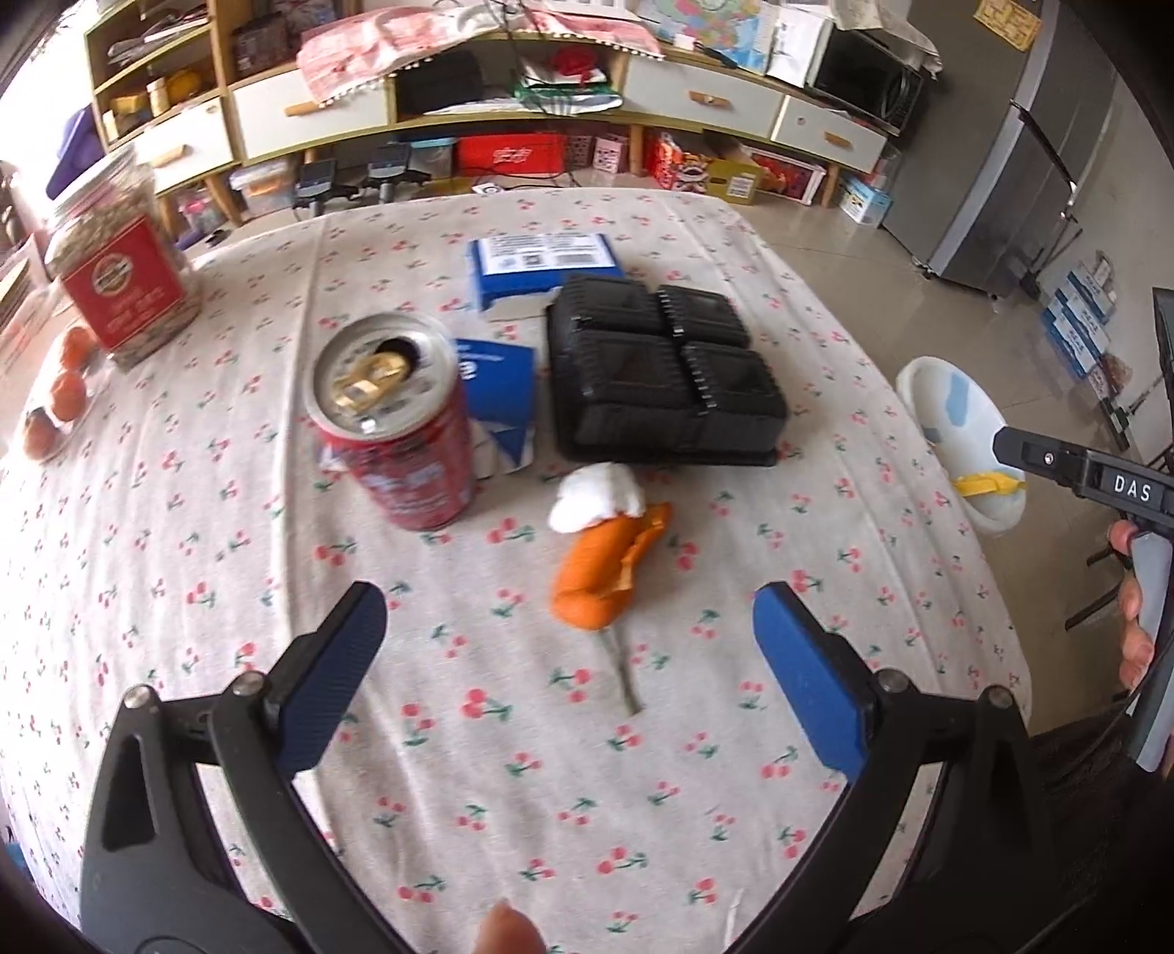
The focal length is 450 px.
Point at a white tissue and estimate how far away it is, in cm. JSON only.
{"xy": [596, 492], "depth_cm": 17.8}
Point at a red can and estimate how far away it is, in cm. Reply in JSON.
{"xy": [385, 395], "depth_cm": 12.4}
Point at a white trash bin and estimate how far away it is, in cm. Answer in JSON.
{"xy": [923, 385], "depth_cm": 35.3}
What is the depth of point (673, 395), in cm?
18.2
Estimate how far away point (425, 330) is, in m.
0.14
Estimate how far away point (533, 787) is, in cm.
13.9
